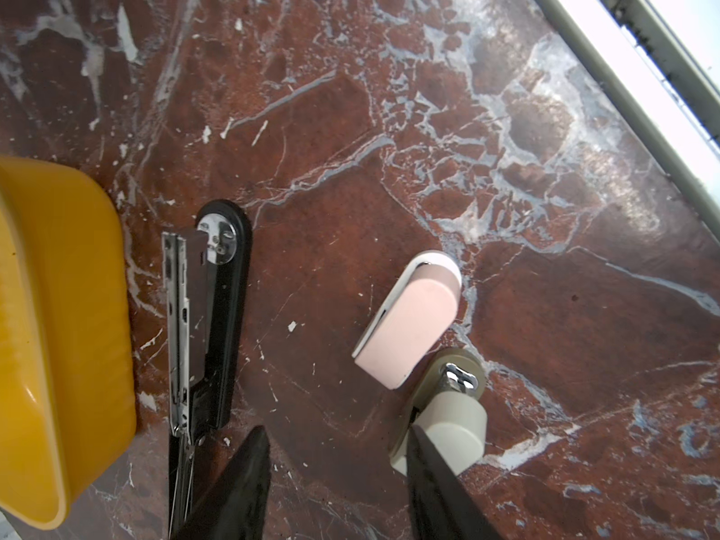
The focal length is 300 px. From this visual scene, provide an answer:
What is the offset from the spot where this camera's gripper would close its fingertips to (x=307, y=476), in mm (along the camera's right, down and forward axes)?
(-30, 86, 119)

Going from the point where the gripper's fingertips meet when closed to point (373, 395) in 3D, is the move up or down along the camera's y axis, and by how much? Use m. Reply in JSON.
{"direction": "down", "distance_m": 0.020}

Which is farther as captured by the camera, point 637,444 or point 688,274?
point 637,444

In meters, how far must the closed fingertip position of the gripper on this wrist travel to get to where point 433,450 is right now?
0.030

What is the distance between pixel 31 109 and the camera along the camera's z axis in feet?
0.655

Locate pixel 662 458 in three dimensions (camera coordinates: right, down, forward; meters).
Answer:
(0.141, 0.083, 0.153)

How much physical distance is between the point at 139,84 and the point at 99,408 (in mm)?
203

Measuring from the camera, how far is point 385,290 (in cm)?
16.7

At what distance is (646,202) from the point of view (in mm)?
132

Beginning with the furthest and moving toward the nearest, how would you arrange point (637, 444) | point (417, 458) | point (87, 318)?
1. point (87, 318)
2. point (637, 444)
3. point (417, 458)

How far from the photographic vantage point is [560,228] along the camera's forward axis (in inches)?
5.56

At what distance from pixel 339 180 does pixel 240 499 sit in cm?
13.2

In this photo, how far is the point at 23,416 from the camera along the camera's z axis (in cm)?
25.7

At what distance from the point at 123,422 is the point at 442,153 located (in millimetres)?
288

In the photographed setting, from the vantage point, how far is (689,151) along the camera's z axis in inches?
4.96

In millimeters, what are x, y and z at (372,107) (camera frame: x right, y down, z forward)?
(6, -73, 147)

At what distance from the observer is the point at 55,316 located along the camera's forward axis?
0.158 metres

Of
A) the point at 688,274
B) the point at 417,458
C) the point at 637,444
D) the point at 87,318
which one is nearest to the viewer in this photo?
the point at 417,458

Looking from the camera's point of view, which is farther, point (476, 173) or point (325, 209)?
point (325, 209)

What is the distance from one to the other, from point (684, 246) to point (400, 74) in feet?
0.446

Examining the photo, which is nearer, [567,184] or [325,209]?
[567,184]

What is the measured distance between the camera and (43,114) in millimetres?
198

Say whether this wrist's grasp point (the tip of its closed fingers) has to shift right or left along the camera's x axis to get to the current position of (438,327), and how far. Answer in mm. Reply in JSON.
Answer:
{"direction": "right", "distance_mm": 39}

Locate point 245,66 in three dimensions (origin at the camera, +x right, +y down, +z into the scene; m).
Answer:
(-0.061, -0.102, 0.157)

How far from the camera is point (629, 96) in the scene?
12.6 cm

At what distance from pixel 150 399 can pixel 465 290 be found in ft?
0.841

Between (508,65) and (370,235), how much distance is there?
0.090m
